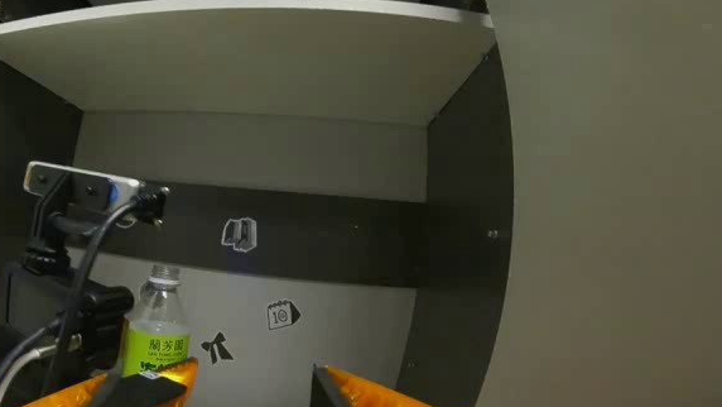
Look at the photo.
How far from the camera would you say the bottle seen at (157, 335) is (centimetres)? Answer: 30.5 centimetres
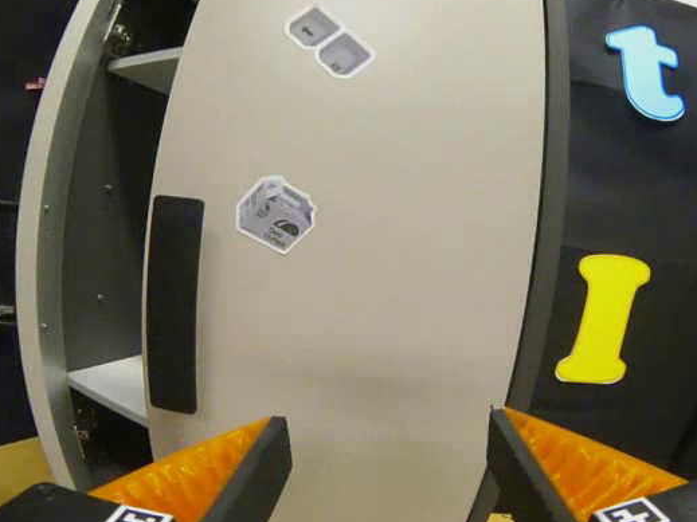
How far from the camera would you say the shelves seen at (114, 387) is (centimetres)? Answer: 46.6 centimetres
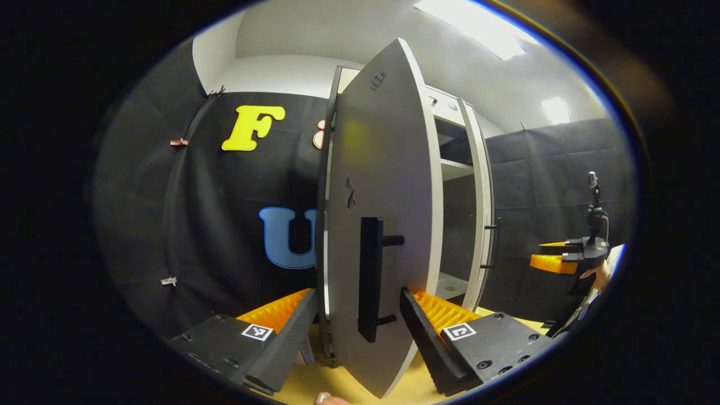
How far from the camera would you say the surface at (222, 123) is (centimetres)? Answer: 61.4 centimetres
